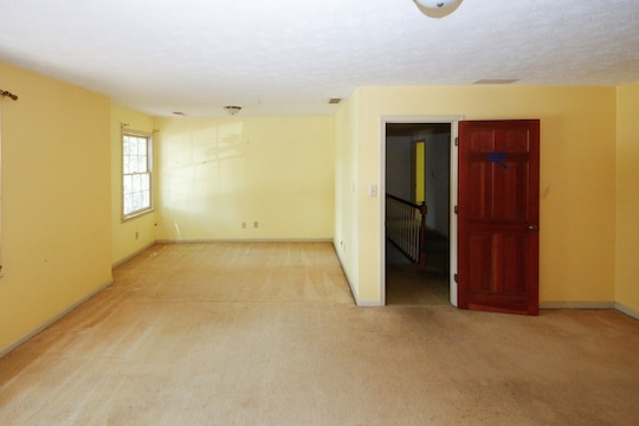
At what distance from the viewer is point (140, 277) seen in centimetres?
530

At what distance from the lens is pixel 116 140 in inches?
230

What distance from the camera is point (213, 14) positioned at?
2.17 meters

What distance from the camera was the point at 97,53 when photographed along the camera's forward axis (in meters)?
2.92

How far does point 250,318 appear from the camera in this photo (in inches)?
154

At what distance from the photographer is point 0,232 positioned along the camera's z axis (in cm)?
309

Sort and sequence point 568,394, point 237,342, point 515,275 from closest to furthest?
point 568,394 → point 237,342 → point 515,275

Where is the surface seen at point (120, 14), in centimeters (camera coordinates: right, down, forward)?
(-112, -111, 216)

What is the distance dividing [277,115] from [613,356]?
5.73 m

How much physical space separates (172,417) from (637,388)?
306 centimetres

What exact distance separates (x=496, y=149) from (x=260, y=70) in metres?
2.46

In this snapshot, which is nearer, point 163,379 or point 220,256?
point 163,379

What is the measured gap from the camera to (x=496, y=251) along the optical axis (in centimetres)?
409

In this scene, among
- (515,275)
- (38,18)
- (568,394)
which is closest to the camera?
(38,18)

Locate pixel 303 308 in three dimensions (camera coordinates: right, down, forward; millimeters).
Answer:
(-174, 1019, 4223)

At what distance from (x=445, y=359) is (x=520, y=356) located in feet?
1.99

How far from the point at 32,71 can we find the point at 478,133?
13.8 ft

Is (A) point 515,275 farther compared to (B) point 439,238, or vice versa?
(B) point 439,238

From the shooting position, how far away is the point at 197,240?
763 cm

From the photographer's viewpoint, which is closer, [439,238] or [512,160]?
[512,160]

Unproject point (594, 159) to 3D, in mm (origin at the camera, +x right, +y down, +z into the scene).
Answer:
(2912, -573, 4193)

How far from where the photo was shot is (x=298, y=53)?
9.62 ft

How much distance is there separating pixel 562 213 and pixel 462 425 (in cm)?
287
